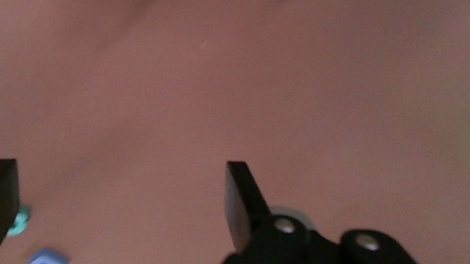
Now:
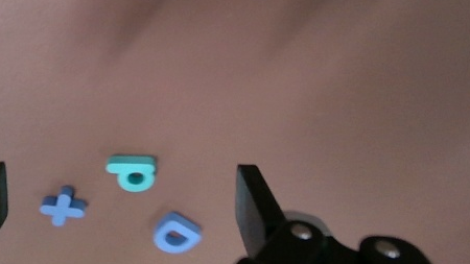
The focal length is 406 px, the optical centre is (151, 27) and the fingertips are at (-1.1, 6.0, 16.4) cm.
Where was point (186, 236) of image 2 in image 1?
out of view
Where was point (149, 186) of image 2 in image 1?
[21, 231]
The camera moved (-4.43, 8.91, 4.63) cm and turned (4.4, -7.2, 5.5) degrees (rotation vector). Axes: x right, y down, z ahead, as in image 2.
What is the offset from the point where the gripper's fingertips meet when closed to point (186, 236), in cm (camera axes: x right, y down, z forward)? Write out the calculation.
In image 1: out of view, so can't triangulate
Estimated depth ≈ 29.3 cm
Right of the camera = (x - centre x) · depth / focal length = (186 - 151) · 29.3 / 406 = 2.5 cm
Down from the camera = (y - centre y) · depth / focal length = (236 - 27) · 29.3 / 406 = 15.1 cm
From the fingertips = (right, down, depth) - fingertips = (2.5, 15.1, 29.3) - (-1.1, 6.0, 16.4) = (3.6, 9.1, 12.9) cm
Would the fingertips close on that exact spot? no
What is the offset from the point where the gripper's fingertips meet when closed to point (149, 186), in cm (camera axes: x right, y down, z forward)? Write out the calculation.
In image 1: (21, 231)
Lens distortion: small
Corrected for the turn = (21, 231) rotated by (-4.4, 7.2, -5.5) degrees = (93, 274)
Disparity in y = 274 - 186 = 88 px
Pixels from centre = 274 - 27 = 247 px
Depth = (focal length · move down - pixels from centre · move ahead) / disparity = (406 · 8.91 - 247 · 4.63) / 88 = (3617.46 - 1143.61) / 88 = 2473.85 / 88 = 28.1 cm
Right of the camera = (x - centre x) · depth / focal length = (149 - 151) · 28.1 / 406 = -0.1 cm
Down from the camera = (y - centre y) · depth / focal length = (186 - 27) · 28.1 / 406 = 11.0 cm
From the fingertips = (right, down, depth) - fingertips = (-0.1, 11.0, 28.1) - (-1.1, 6.0, 16.4) = (1.0, 5.0, 11.7) cm
Would the fingertips close on that exact spot? no
